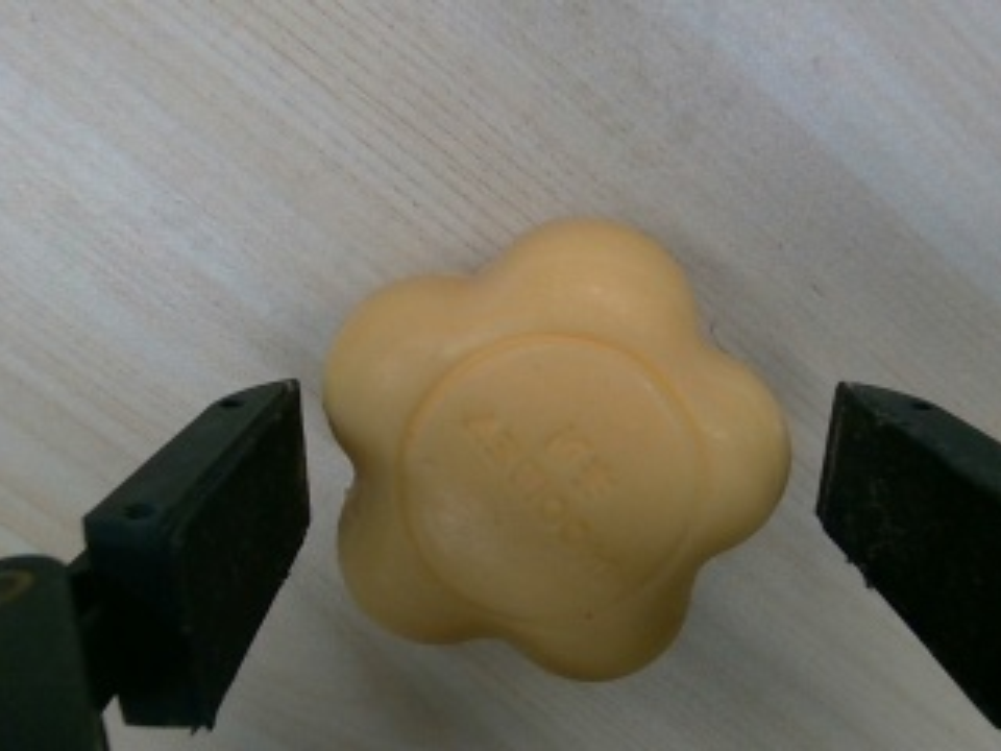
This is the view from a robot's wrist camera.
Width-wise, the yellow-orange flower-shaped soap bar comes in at 2.3 in.
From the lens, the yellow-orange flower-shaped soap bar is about 3.4 in away.
